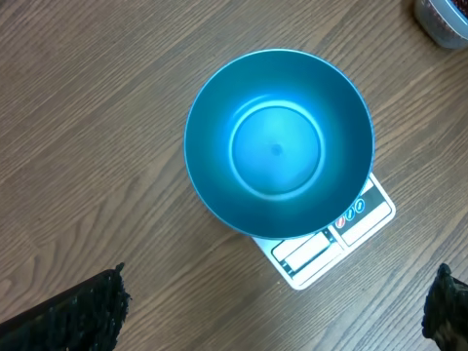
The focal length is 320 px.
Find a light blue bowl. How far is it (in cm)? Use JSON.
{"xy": [281, 145], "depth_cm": 34.3}
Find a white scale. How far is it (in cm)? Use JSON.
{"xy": [304, 256], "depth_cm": 36.2}
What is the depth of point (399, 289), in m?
0.385
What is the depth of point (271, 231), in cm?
28.7
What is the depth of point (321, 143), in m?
0.340
